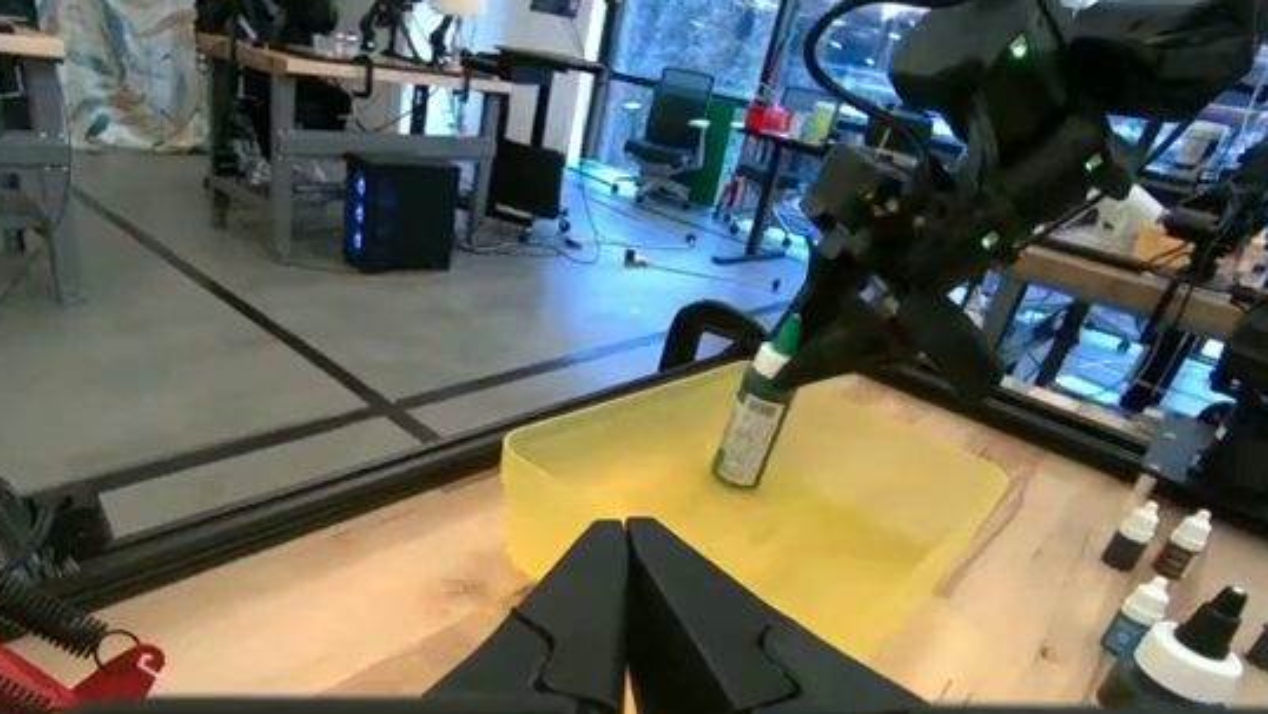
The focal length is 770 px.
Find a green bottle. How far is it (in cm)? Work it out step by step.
Pixel: (760, 406)
Edge pixels: (729, 484), (797, 315)
Apparent size = sqrt((797 - 729)^2 + (484 - 315)^2) = 182 px
Actual size ≈ 11.8 cm
Depth = focal length * actual size / apparent size = 770 * 11.8 / 182 = 49.9 cm
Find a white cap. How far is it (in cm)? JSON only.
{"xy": [1148, 602], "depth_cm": 40.5}
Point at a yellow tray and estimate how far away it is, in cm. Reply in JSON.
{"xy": [844, 538], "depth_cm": 47.8}
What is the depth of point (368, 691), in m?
0.310
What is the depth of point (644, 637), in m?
0.086
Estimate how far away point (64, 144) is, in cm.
250.1
